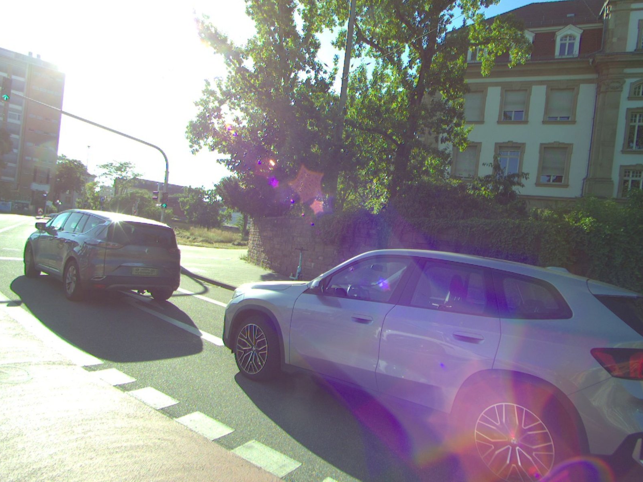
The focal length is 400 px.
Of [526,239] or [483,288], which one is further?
[526,239]

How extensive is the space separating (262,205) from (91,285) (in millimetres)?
13386

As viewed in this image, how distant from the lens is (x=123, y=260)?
715 cm

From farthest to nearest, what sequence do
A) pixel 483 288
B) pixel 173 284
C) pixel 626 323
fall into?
pixel 173 284, pixel 483 288, pixel 626 323

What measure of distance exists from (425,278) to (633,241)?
23.2ft

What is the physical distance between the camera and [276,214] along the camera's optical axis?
20.8 m

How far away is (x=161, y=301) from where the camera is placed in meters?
8.44

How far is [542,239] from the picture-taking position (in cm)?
901

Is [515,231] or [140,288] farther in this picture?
[515,231]

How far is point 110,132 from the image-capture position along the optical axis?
18.1 metres

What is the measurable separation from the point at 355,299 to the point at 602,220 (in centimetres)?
771

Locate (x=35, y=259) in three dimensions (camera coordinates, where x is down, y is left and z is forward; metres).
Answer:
(0.40, 6.25, 8.84)

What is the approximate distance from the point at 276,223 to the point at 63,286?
32.6 ft

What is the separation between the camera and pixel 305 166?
55.2ft

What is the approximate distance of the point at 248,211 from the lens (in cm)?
1985

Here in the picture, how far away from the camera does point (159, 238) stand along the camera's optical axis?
25.4 feet

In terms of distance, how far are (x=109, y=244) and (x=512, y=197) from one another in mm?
12139

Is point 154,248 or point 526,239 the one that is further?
point 526,239

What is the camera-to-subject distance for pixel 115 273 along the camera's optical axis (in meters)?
7.03

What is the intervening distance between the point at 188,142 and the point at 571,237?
13.0m

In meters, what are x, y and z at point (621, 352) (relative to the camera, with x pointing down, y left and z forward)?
(0.71, -1.98, 2.54)

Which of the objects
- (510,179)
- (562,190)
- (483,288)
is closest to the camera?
(483,288)

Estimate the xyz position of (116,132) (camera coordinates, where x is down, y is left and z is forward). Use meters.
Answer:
(-4.71, 9.25, 18.35)
